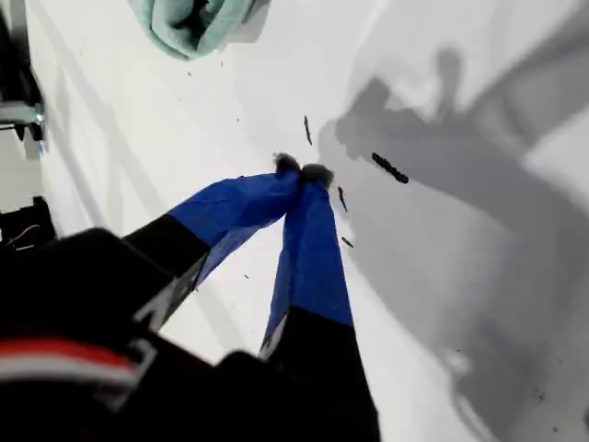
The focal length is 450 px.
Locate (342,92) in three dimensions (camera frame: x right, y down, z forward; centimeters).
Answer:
(2.1, -5.2, 18.4)

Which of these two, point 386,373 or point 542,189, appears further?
point 386,373

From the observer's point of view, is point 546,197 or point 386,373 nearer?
point 546,197

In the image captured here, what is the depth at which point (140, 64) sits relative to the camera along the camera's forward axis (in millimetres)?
337

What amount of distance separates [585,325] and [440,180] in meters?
0.062

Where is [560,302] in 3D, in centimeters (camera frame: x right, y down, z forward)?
(8.0, 2.4, 13.7)

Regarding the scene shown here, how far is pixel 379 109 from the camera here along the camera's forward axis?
171mm

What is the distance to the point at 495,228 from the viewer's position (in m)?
0.147

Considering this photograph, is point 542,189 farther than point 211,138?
No

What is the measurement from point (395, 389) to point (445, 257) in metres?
0.074

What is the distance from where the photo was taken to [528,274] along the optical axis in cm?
14.2

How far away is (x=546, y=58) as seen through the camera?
123 mm

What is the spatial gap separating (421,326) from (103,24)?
1.145 feet

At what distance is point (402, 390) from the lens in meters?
0.199

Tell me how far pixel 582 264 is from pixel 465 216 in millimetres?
37

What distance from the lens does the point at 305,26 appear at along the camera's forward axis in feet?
0.627

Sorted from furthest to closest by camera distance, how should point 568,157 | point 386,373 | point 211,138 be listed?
point 211,138 → point 386,373 → point 568,157

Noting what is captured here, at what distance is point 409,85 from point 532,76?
4.1 centimetres

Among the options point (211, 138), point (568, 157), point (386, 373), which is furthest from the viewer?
point (211, 138)

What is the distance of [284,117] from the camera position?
0.710 feet

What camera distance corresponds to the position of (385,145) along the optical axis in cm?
17.3

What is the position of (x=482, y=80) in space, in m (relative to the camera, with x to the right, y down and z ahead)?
(0.058, -0.043, 0.138)
